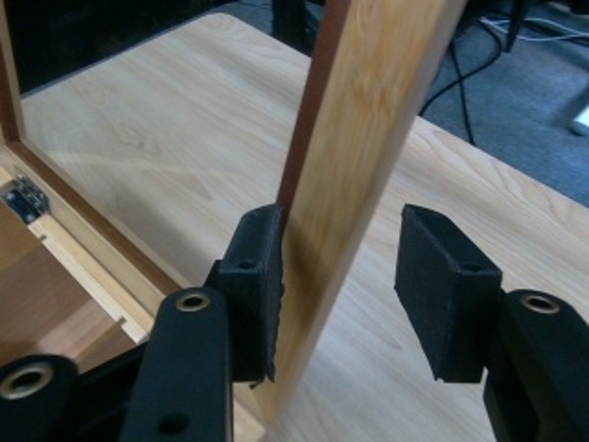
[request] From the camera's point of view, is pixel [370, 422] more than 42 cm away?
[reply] No
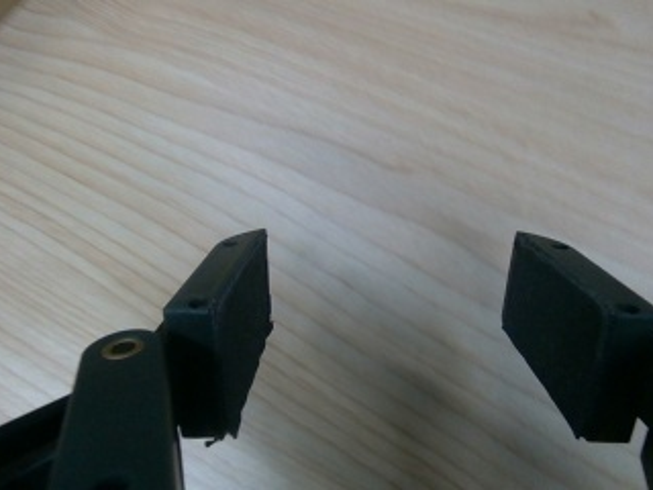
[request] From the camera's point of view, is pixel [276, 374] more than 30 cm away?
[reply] No
